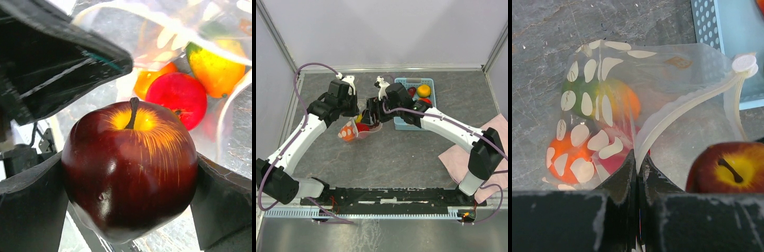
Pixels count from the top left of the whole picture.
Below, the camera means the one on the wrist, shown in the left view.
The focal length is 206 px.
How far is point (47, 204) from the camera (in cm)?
9.9
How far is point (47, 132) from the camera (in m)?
0.54
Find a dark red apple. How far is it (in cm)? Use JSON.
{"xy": [131, 168], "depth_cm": 8.6}
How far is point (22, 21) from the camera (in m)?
0.08
